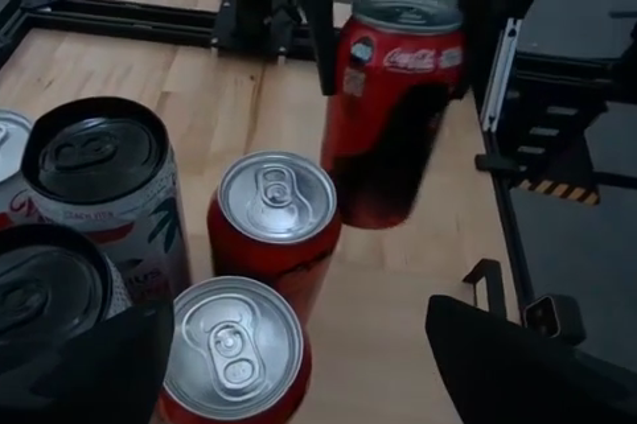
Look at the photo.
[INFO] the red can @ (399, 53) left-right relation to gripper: right
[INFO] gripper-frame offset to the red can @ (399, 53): 50 mm right, 70 mm up, 112 mm forward
